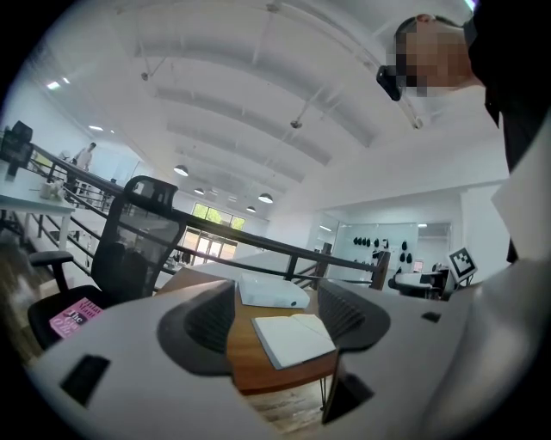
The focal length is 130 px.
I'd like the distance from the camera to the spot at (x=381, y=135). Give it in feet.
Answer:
6.7
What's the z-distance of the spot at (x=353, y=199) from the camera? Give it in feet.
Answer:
8.1
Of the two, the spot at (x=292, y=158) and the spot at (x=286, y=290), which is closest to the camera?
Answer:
spot at (x=286, y=290)
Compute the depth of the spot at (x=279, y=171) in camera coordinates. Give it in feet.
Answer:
15.1
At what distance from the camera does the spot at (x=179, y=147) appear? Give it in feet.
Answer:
13.1
